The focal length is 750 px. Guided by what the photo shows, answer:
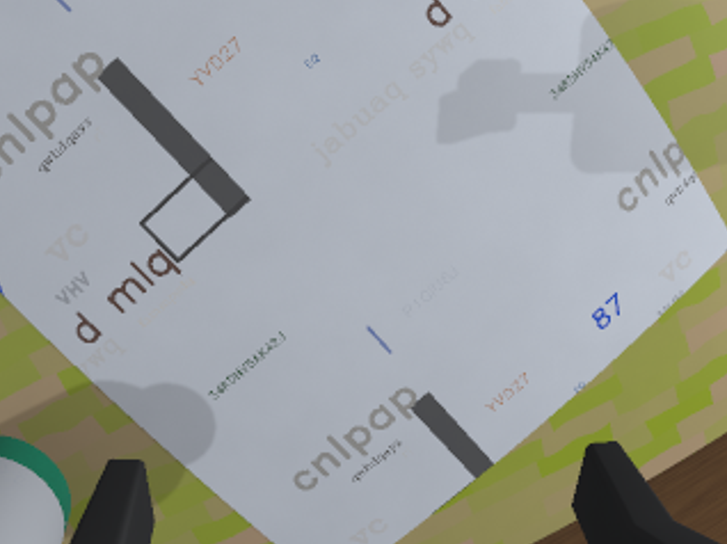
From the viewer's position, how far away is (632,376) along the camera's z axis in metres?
0.279

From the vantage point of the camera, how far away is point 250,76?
0.224 m

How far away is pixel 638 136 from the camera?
253 millimetres

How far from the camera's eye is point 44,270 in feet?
0.745

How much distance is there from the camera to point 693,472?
70.2 centimetres

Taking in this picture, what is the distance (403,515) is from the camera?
0.276m
